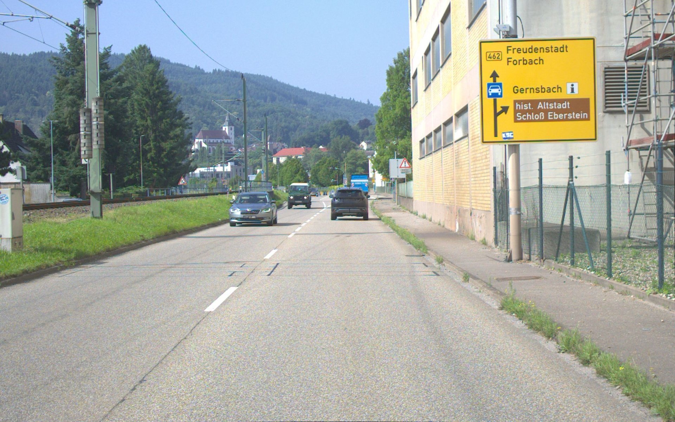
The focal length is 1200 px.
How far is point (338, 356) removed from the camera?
11.4 metres

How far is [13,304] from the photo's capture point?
16.9 m

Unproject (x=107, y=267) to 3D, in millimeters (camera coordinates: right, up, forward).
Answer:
(-4616, -1214, 24433)

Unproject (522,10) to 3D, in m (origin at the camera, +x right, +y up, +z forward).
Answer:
(4.37, 4.55, 28.07)

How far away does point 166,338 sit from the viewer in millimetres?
12853

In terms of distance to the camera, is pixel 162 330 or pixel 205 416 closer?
pixel 205 416

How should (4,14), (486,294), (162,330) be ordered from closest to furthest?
(162,330), (486,294), (4,14)

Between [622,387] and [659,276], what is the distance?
774 centimetres

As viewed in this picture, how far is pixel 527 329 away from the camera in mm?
13720

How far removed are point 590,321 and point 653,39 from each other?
53.3 feet

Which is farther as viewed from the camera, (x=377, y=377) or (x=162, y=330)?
(x=162, y=330)

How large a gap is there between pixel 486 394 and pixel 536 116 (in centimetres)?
1421

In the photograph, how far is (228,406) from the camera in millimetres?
8798

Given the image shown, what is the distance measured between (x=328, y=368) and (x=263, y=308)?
17.5 feet

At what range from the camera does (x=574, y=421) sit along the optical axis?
328 inches

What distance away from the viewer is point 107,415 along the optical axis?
8.40m

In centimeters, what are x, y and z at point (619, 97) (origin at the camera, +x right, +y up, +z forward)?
(667, 254, 2820)

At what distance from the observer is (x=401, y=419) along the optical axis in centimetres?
830

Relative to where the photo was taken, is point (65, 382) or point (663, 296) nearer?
point (65, 382)

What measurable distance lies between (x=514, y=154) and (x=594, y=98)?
17.7 ft

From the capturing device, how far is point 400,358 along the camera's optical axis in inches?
448

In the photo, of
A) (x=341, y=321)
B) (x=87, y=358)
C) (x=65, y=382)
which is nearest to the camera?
(x=65, y=382)

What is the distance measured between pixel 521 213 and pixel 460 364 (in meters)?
17.7
